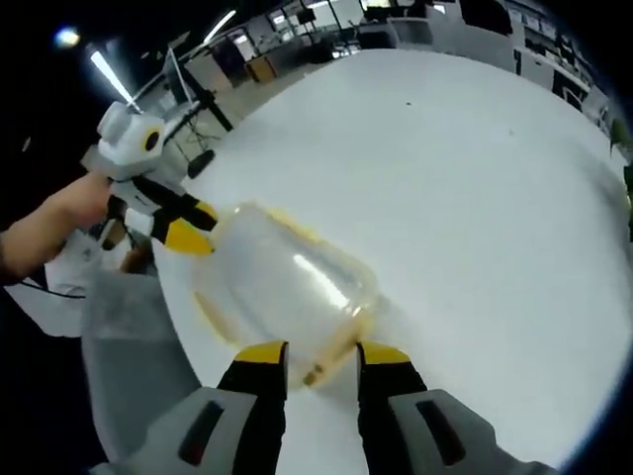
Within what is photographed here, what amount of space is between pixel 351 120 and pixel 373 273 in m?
0.31

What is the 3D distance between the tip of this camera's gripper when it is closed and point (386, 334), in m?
0.08

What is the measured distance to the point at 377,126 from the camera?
0.32 meters

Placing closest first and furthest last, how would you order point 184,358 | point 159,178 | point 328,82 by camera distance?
point 159,178 → point 184,358 → point 328,82

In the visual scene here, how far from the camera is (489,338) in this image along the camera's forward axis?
0.436ft

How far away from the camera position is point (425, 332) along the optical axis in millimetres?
163

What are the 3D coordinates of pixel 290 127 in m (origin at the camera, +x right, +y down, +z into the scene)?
(-0.067, -0.266, 0.421)

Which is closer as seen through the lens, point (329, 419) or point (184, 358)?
point (329, 419)

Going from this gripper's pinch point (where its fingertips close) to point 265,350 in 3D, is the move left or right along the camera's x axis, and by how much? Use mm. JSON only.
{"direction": "left", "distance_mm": 37}

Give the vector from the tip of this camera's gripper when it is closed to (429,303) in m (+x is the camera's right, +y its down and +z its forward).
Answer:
(0.093, 0.000, 0.046)

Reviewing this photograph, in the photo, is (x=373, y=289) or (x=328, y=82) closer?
(x=373, y=289)

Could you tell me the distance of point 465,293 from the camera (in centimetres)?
16.3

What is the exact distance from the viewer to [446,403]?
45 millimetres

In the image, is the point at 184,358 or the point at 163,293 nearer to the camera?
the point at 184,358

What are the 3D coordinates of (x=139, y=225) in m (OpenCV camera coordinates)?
(-0.167, -0.018, 0.141)

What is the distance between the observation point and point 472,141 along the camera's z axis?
236mm

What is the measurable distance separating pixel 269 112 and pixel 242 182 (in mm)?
317

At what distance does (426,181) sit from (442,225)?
6.7cm

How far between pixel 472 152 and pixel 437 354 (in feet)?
0.90

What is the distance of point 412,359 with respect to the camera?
6.13 inches

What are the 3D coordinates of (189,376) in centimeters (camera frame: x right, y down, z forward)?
(-20.5, 20.8, 23.4)

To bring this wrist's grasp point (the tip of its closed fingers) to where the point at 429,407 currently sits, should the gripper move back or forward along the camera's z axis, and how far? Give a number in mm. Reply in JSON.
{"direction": "back", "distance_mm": 81}

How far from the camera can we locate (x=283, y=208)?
0.30m

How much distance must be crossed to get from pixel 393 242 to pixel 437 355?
0.12m

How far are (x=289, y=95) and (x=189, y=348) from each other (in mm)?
724

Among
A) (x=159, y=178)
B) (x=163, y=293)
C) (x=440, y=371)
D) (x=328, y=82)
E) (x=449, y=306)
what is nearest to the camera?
(x=440, y=371)

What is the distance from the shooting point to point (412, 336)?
0.17 metres
